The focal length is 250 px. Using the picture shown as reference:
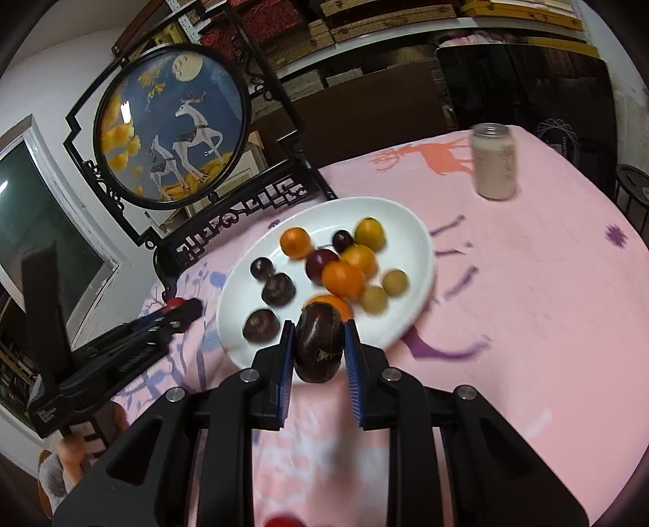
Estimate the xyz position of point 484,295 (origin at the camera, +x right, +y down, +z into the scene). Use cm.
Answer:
(14.8, 2.8, 19.0)

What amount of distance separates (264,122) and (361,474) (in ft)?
4.05

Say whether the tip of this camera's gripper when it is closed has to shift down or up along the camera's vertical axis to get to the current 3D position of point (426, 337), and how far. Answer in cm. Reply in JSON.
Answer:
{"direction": "down", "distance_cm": 2.6}

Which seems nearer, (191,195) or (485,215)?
(485,215)

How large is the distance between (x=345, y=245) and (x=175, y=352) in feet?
0.97

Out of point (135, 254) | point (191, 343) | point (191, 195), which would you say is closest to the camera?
point (191, 343)

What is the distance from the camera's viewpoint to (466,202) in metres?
0.28

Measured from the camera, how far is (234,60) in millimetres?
283

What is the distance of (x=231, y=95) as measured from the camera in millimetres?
321

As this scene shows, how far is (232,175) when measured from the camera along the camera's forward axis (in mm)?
1164

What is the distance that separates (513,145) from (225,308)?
0.41 metres

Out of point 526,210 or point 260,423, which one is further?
point 526,210

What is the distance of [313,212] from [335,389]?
24.7cm

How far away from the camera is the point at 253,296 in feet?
1.05

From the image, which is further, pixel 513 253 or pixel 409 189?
pixel 409 189

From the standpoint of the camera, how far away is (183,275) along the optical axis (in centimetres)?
47.9

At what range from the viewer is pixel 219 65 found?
0.28 meters

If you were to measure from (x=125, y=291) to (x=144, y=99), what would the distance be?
1117 mm

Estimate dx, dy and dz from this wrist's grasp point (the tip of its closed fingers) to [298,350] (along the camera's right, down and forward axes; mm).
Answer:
(-11, 3, -18)

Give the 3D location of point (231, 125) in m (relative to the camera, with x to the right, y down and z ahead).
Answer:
(-0.150, -0.232, 0.352)

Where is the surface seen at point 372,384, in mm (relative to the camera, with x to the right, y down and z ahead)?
(18, 41, 77)

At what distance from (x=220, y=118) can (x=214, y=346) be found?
35.3cm

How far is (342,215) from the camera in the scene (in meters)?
0.34

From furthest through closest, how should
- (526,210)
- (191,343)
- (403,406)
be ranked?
1. (191,343)
2. (526,210)
3. (403,406)

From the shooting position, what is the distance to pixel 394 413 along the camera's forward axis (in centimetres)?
6.4

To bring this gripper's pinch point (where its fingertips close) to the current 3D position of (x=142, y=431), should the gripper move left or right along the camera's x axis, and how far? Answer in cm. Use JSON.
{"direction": "left", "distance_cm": 5.2}

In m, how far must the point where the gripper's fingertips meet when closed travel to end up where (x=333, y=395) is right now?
0.10
